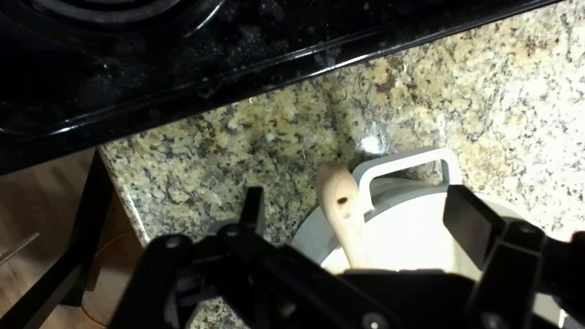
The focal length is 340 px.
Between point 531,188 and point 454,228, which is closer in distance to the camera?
point 454,228

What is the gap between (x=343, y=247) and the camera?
0.701 ft

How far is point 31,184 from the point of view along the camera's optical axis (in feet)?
3.48

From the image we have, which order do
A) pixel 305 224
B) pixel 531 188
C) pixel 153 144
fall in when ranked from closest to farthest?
pixel 153 144, pixel 305 224, pixel 531 188

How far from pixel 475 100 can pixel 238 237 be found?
0.34m

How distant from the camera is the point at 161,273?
0.09m

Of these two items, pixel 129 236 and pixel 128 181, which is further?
pixel 129 236

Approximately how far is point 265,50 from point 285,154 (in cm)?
10.7

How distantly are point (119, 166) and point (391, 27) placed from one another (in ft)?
0.85

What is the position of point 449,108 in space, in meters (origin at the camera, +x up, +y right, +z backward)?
(0.059, 0.163, -0.352)

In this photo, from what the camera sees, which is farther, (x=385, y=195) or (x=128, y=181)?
(x=128, y=181)

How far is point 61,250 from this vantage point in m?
1.12

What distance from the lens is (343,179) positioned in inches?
6.38

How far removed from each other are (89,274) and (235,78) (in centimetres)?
119.7

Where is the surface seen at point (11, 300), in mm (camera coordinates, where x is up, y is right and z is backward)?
(-454, -946, -1120)

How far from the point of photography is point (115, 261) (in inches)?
45.87

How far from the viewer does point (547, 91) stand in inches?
14.68

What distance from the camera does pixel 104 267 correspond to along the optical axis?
1.16 meters

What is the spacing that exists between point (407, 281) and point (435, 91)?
29.8cm

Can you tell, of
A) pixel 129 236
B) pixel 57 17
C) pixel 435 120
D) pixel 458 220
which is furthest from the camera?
pixel 129 236

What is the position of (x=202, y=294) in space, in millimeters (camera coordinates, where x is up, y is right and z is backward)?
(-44, -31, -114)

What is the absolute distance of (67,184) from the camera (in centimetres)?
108.3

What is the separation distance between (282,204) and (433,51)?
0.22 meters
